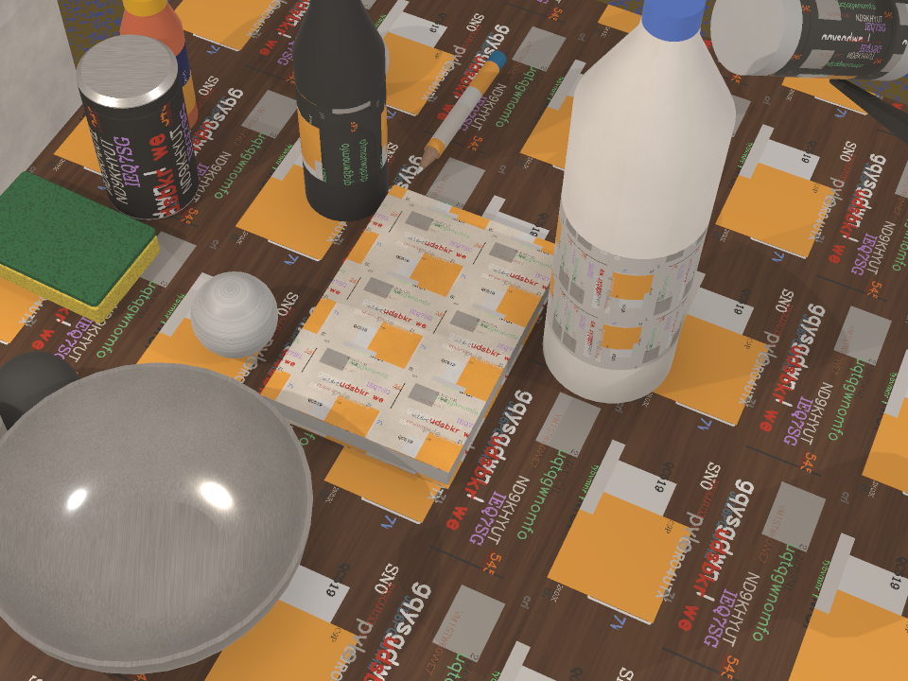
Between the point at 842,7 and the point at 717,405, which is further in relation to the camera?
the point at 717,405

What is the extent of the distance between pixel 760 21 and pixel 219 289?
37.2 cm

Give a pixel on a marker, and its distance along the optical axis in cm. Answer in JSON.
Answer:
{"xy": [462, 109], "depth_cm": 108.1}

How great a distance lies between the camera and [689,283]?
2.869ft

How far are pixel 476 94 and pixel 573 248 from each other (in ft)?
0.922

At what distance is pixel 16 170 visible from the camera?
156.0 centimetres

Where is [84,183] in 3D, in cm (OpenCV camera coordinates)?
(-26.7, -11.3, 104.9)

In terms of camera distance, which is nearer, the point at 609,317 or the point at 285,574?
the point at 285,574

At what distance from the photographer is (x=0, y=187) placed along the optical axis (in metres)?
1.543

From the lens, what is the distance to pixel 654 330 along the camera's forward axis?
891 millimetres

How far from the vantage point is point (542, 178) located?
1061 millimetres

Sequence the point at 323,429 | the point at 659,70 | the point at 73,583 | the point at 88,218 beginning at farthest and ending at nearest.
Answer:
the point at 88,218 > the point at 323,429 > the point at 73,583 > the point at 659,70

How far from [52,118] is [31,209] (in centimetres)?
62.2

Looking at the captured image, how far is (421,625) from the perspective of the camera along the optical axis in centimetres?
86.3

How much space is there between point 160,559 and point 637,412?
31.8cm

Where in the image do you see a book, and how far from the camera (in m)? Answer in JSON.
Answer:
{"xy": [415, 335], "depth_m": 0.954}

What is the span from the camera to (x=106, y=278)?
0.970m

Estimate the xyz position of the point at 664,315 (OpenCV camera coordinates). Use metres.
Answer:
(0.128, -0.015, 0.881)

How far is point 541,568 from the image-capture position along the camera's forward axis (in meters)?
0.885
